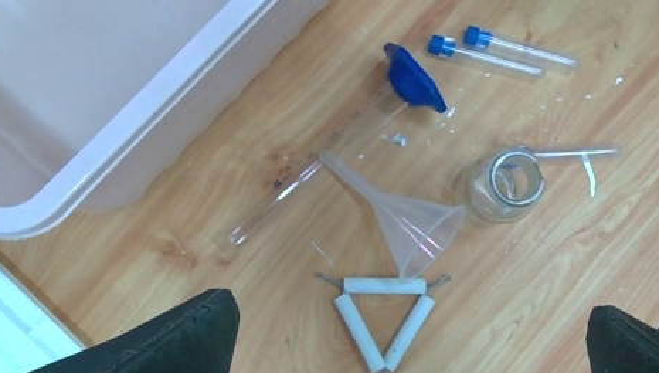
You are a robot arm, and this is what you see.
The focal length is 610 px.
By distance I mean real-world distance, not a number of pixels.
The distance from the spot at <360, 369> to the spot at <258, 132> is 17.5 centimeters.
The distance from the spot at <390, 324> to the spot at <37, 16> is 31.3 centimeters.
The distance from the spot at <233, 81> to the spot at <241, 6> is 9.9 centimeters.
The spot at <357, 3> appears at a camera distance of 44.0 centimeters.
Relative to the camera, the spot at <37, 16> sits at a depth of 44.5 centimeters.
